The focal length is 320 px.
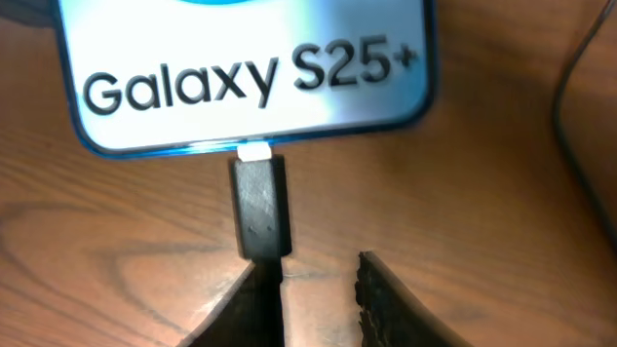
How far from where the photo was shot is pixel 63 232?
25.7cm

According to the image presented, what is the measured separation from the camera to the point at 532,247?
0.753ft

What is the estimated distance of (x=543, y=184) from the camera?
0.235 meters

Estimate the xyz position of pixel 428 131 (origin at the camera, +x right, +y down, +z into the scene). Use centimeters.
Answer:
(9.3, -3.3, 24.5)

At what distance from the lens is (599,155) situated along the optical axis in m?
0.234

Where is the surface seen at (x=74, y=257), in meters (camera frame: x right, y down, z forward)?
(-0.190, 0.069, 0.253)

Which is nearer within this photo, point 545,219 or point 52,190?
point 545,219

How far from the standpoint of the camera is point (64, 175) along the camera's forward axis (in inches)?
10.33

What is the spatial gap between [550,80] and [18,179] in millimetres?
442

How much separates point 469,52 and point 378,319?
0.242 meters

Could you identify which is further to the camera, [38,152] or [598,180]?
[38,152]

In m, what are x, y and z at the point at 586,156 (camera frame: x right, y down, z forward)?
(0.207, -0.013, 0.235)

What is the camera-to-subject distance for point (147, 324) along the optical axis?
0.796ft

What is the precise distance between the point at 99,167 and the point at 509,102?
0.334 m

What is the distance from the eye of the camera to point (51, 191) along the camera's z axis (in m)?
0.262

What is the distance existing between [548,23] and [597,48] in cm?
4.1

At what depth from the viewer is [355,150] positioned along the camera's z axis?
248 millimetres

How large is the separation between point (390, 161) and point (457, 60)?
0.320ft

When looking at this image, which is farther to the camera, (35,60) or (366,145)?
(35,60)

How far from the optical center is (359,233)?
9.43 inches

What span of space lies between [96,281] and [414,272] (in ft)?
0.815
